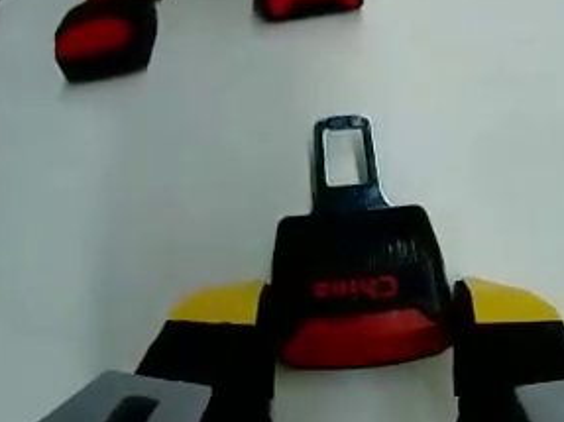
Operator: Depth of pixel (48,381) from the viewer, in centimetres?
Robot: 13.8 centimetres
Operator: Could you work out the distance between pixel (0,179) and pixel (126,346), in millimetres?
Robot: 116 millimetres
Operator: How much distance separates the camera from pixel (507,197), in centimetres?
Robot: 13.5 centimetres
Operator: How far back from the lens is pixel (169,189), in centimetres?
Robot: 16.3 centimetres
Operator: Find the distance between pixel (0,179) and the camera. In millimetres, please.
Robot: 183 millimetres
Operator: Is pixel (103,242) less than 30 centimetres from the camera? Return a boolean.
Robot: True
